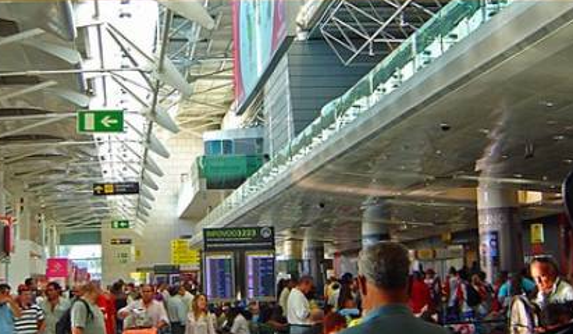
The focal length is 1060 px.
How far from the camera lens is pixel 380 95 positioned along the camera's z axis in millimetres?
20990

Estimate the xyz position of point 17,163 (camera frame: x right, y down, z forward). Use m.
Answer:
(-10.83, -0.14, 42.92)

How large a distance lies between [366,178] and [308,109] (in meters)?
16.9

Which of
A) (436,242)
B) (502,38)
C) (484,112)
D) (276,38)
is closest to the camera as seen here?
(502,38)

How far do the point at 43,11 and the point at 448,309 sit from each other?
9.36 metres

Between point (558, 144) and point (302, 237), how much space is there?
41.6 metres

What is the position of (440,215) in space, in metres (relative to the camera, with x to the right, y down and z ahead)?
(6.18, 1.93, 42.55)

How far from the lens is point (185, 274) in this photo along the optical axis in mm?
53100

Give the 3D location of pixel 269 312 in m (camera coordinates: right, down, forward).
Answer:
(-0.33, 2.73, 19.89)

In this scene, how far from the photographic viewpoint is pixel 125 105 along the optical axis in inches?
1482

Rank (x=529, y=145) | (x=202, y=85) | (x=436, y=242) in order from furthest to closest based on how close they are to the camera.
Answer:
(x=202, y=85)
(x=436, y=242)
(x=529, y=145)

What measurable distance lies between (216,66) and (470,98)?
5752cm

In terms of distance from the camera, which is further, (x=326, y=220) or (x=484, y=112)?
(x=326, y=220)

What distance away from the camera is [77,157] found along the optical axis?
45068mm

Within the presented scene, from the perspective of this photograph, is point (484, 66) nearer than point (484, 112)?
Yes

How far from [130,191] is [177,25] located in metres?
17.1

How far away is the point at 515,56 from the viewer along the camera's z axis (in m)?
14.2

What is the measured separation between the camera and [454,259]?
166ft

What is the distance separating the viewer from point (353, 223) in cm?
4991

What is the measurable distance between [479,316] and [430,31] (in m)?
4.85

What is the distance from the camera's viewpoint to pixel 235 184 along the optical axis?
60.9m

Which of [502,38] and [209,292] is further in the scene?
[209,292]

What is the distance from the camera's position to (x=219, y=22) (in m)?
60.6
